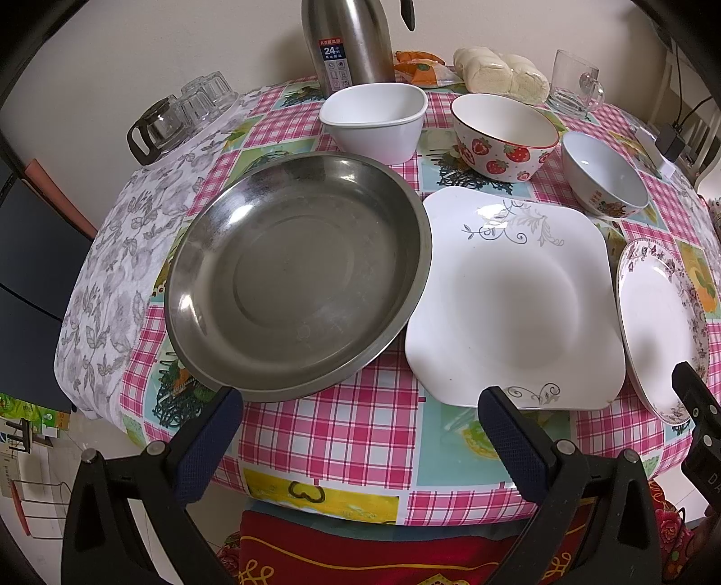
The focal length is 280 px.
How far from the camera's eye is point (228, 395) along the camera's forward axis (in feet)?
0.30

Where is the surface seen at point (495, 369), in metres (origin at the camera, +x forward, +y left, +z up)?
(0.163, -0.089, -0.040)

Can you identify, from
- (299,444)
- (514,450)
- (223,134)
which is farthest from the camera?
(223,134)

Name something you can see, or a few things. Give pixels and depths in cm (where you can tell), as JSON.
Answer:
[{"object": "strawberry bowl", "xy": [505, 135], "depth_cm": 23.9}, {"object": "white bowl", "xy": [374, 119]}, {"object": "white square plate", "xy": [509, 301], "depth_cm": 18.1}, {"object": "round steel plate", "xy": [298, 279], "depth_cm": 22.4}]

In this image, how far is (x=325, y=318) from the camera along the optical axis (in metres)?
0.21

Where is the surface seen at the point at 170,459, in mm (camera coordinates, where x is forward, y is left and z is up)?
(56, 54, -43)

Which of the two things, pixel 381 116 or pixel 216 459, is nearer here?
pixel 216 459

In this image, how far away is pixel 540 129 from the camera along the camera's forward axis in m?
0.20

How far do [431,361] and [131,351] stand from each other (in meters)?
0.31

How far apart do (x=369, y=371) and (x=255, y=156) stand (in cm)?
31.7

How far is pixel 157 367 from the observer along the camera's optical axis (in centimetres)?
21.0

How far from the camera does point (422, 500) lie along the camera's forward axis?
0.465ft

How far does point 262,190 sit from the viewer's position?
0.841 ft

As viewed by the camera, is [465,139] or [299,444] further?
[465,139]

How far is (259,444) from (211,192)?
12.14 inches

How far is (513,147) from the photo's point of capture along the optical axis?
0.571ft

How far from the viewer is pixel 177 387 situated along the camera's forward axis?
0.20 m
